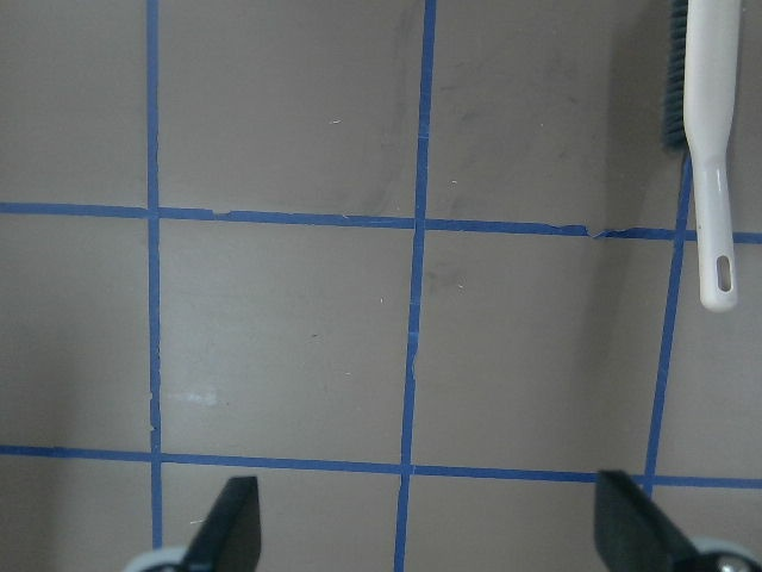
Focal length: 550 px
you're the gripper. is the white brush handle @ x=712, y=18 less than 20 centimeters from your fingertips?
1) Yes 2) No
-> 2) No
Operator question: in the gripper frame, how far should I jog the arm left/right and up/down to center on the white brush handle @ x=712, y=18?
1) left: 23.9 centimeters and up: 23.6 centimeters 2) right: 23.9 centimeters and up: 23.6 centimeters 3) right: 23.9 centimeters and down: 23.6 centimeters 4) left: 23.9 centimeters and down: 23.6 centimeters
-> 2) right: 23.9 centimeters and up: 23.6 centimeters
